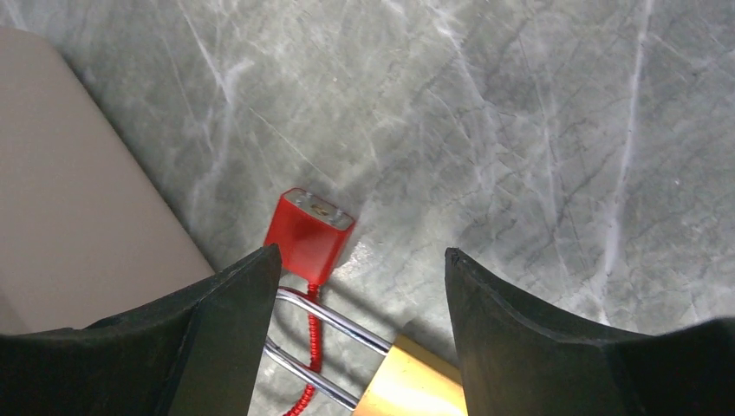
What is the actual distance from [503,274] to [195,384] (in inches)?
4.64

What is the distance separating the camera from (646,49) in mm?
121

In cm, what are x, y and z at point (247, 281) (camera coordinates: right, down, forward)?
(-3.8, 2.2, 11.2)

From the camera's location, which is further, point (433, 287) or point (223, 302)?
point (433, 287)

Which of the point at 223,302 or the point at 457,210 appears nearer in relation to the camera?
the point at 223,302

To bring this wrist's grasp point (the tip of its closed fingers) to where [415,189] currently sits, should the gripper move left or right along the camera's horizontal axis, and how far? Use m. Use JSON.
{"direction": "right", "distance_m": 0.023}

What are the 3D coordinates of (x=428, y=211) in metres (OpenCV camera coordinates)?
(0.023, 0.002, 0.159)

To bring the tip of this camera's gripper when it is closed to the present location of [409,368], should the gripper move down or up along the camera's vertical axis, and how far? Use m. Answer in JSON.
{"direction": "down", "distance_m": 0.051}

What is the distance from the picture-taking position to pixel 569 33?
0.416ft

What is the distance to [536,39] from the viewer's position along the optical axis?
0.131 m

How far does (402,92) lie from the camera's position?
0.151 meters

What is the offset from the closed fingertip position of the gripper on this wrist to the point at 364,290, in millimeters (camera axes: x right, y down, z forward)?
(1, 21, 30)

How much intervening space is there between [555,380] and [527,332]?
11 millimetres

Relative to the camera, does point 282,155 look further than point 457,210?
Yes

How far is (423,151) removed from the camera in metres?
0.154

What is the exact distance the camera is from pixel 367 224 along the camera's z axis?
0.170 m

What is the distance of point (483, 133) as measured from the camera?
0.473 feet

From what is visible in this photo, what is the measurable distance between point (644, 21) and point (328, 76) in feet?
0.374

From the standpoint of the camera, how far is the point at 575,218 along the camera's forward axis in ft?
0.459

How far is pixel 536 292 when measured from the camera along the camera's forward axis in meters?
0.151

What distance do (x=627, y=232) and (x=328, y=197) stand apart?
120 millimetres

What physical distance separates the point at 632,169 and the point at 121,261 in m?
0.204

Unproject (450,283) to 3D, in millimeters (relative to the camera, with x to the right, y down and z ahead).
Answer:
(27, 28, 134)

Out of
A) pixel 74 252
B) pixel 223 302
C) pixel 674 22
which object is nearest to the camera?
pixel 223 302

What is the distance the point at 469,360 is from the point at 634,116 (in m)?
0.098

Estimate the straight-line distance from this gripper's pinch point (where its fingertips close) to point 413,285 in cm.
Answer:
3.5

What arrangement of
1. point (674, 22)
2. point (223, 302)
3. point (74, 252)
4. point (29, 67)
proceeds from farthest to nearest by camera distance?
point (29, 67)
point (74, 252)
point (674, 22)
point (223, 302)
